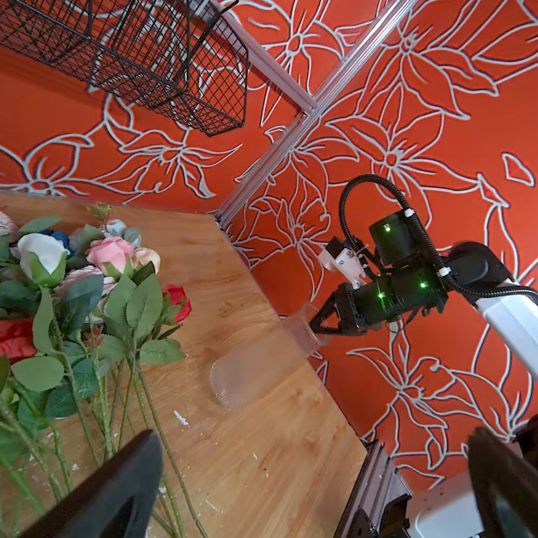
What side-to-side motion aligns the claw with the pink bloom at column 109, row 249 in m? Roughly is fine. left 0.27 meters
left or right of the jaws: the red rose at column 6, row 336 left
Would the hand remain short of the red rose at column 6, row 336 following a 0.45 meters forward move along its axis? True or false? false
How far in front of the end effector tip, along its axis, is the pink bloom at column 109, row 249 in m? Roughly is fine. approx. 0.33 meters
